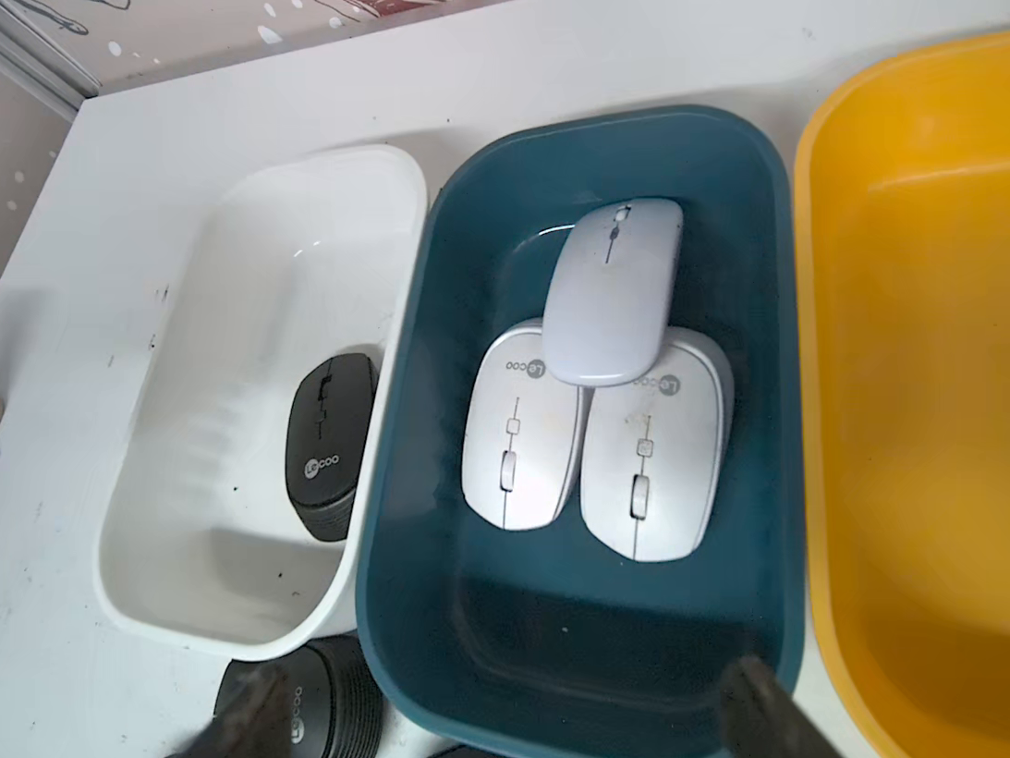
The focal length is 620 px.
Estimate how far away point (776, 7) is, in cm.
35.9
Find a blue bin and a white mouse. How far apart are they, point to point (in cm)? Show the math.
Blue bin: pixel (553, 652), depth ≈ 27.2 cm
White mouse: pixel (657, 428), depth ≈ 26.2 cm
Difference in the image plane ≈ 10.2 cm
Depth difference = 27.2 − 26.2 = 1.0 cm
Distance = √(difference in the image plane² + depth difference²) = √(10.2² + 1.0²) = 10.2 cm
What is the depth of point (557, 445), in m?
0.283
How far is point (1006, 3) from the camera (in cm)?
30.7
